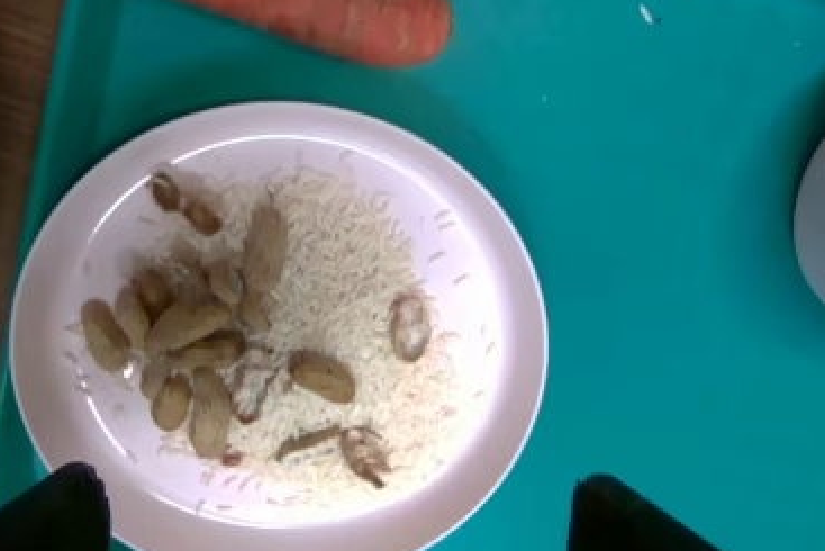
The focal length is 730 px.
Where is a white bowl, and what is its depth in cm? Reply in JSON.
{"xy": [207, 527], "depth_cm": 28.7}
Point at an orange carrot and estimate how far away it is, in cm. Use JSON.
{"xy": [351, 7], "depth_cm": 21.2}
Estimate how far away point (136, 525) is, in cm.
27.9
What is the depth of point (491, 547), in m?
0.309
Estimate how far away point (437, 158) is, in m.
0.238
